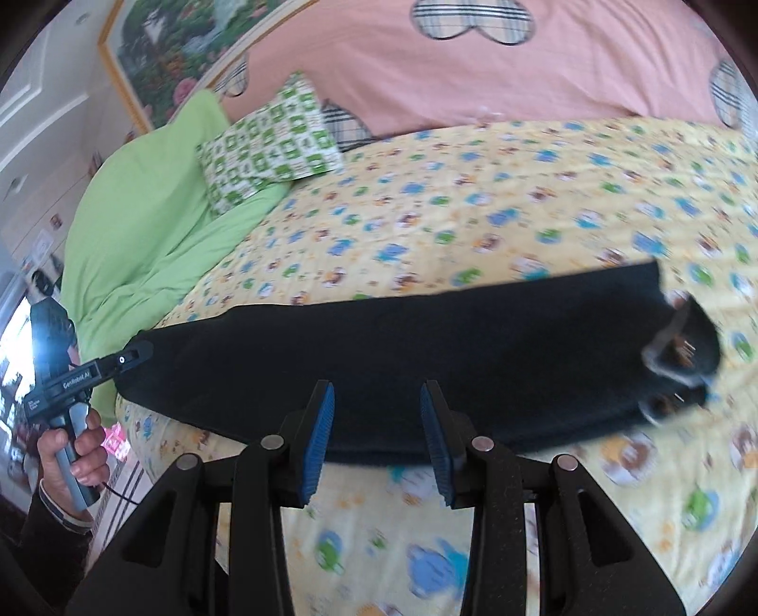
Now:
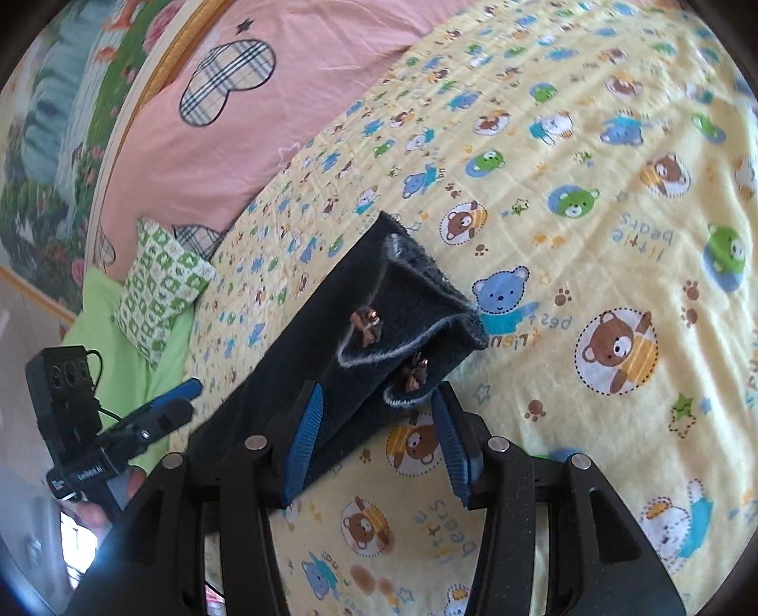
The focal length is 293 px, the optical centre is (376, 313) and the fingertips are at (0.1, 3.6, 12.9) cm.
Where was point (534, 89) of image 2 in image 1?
[737, 246]
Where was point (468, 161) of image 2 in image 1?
[689, 262]
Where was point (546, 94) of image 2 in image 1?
[744, 258]
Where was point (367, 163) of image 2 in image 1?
[594, 188]
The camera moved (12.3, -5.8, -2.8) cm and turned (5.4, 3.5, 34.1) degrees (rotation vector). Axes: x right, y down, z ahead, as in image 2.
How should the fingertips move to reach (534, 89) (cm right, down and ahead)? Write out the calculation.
Match in image 1: (737, 246)
Lens distortion: too large to triangulate
Depth by eye ≈ 15.8 cm
Right of the camera ≈ 12.8 cm
Down from the camera ≈ -18.1 cm
From the fingertips = (right, down, depth) - fingertips = (12.8, -18.1, 15.8) - (0.1, 3.6, 12.9) = (12.7, -21.7, 2.9) cm
Between the fingers? no
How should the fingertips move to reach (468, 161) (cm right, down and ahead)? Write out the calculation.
Match in image 1: (689, 262)
Lens distortion: too large to triangulate
Depth by eye ≈ 18.4 cm
Right of the camera ≈ 6.6 cm
Down from the camera ≈ -11.0 cm
From the fingertips = (right, down, depth) - fingertips = (6.6, -11.0, 18.4) - (0.1, 3.6, 12.9) = (6.5, -14.6, 5.5) cm
Between the fingers? no
